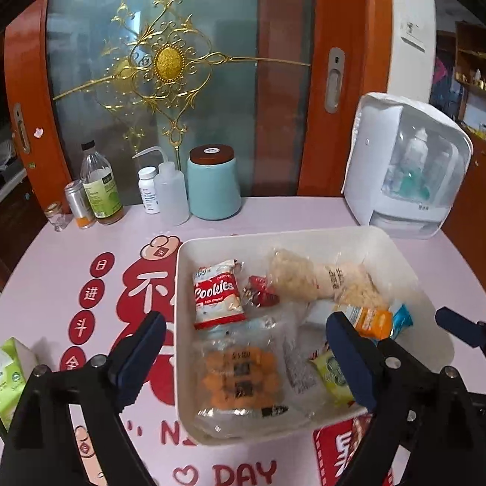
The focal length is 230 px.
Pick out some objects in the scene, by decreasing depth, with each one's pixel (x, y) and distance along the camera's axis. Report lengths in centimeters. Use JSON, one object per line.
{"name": "small glass jar", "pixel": [54, 213], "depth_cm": 42.2}
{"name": "teal canister", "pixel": [214, 189], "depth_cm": 42.0}
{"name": "white squeeze bottle", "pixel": [169, 185], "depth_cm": 40.2}
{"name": "silver can", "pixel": [76, 195], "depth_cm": 40.0}
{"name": "glass bottle", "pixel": [97, 179], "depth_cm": 38.8}
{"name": "white storage box", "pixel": [407, 165], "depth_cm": 34.1}
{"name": "white storage box", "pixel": [388, 270], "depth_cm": 30.7}
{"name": "orange snack packet", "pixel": [377, 324], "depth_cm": 23.0}
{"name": "green snack packet", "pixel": [327, 365], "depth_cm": 21.5}
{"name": "orange snack packet", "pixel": [236, 377], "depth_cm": 18.9}

